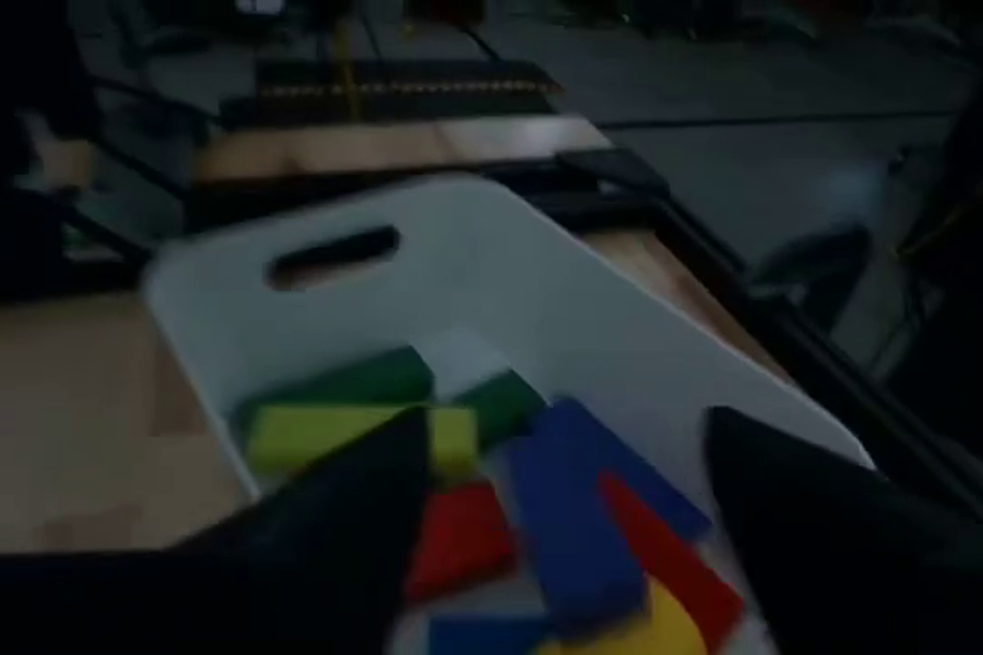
Where does the white tray seen at (474, 255) sit laterally compared with the fingertips? Tell me briefly.
=> Looks like 2.8 centimeters to the left.
How much approach distance remains between the fingertips and the white tray seen at (474, 255)? Tell me briefly.
=> I'd say 15.2 centimeters.
